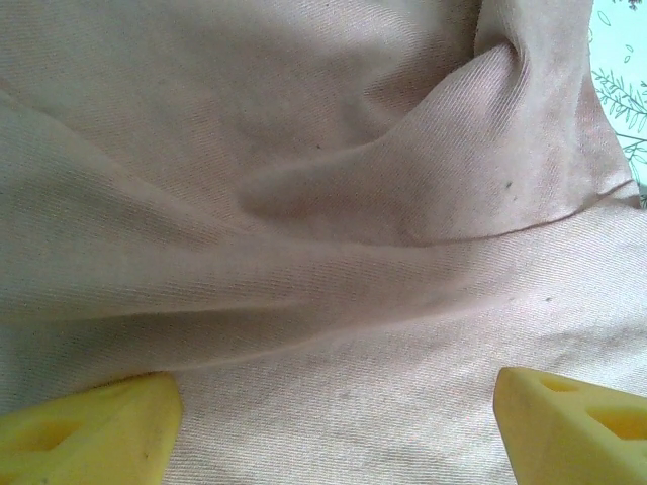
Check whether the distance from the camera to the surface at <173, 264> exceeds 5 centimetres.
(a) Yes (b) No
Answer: (a)
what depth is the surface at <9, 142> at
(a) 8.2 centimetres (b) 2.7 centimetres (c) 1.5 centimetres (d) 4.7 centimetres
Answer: (a)
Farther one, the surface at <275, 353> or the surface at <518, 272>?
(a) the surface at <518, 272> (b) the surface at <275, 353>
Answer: (a)
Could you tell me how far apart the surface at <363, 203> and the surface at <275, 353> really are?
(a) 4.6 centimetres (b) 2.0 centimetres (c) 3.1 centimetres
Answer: (a)
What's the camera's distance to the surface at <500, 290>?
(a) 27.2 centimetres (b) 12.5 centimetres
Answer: (b)
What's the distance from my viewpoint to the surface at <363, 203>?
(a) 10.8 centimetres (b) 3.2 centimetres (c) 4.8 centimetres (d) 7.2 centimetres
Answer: (a)
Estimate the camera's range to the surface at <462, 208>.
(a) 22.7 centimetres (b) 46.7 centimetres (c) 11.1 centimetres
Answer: (c)
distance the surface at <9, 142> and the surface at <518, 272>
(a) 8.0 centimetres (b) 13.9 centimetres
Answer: (b)
